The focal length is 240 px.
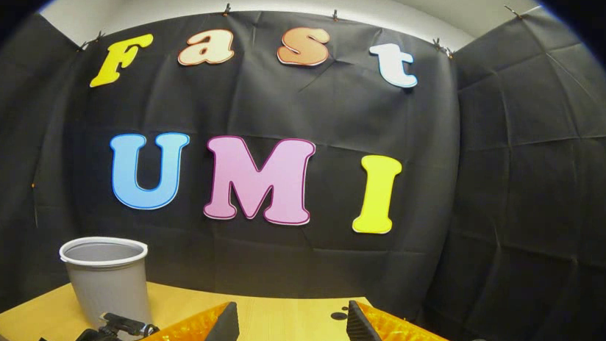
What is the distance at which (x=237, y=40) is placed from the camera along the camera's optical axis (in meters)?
0.704

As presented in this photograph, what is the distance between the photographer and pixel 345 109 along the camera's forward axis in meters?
0.714

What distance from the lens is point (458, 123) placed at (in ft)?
2.577

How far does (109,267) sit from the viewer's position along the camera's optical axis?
0.291m

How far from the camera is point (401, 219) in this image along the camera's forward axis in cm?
73.2

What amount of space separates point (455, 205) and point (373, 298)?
0.505 metres

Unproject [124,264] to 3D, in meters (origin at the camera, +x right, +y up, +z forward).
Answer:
(-0.343, -0.191, 0.319)

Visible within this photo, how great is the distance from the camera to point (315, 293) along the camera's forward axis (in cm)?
68.5

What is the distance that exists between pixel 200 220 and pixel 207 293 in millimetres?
291

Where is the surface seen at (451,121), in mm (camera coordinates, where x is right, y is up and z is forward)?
(581, 241, 781)

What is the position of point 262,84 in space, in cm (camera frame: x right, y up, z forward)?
(-12.0, 30.9, 68.2)

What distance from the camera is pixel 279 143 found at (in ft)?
2.203

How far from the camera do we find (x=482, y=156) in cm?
68.5

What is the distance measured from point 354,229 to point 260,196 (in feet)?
1.024

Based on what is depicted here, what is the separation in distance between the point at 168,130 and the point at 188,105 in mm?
109

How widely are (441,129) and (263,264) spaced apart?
83.7 cm

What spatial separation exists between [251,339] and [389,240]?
21.76 inches

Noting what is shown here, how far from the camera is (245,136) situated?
2.174 feet
